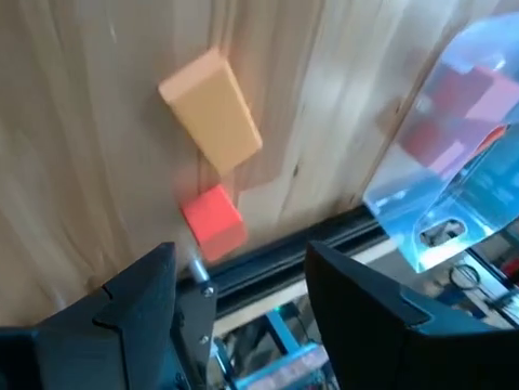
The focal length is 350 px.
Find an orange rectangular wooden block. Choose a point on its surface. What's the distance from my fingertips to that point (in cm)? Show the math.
Where the fingertips would meet: at (245, 256), depth ≈ 10.9 cm
Orange rectangular wooden block: at (200, 91), depth ≈ 15.0 cm
Ahead = object depth - fingertip depth = 15.0 - 10.9 = 4.1 cm
Right of the fingertips ≈ -1.5 cm
Down from the fingertips ≈ -6.3 cm
Straight-line distance = √(ahead² + right² + down²) = √(4.1² + (-1.5)² + (-6.3)²) = 7.7 cm
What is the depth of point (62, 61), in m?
0.130
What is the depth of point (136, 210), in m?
0.209
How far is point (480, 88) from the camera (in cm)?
22.6
